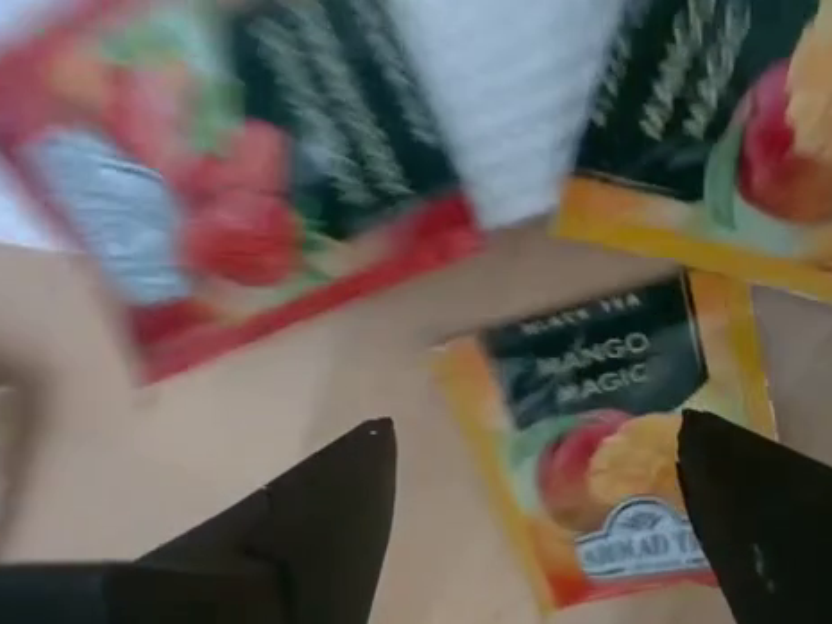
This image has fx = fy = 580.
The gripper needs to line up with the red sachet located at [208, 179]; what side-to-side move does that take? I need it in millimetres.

left by 55 mm

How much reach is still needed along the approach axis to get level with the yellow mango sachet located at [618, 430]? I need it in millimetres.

9 mm

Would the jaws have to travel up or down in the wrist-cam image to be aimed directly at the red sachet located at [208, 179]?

up

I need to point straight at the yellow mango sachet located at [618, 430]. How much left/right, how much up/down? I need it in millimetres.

right by 19 mm and down by 5 mm

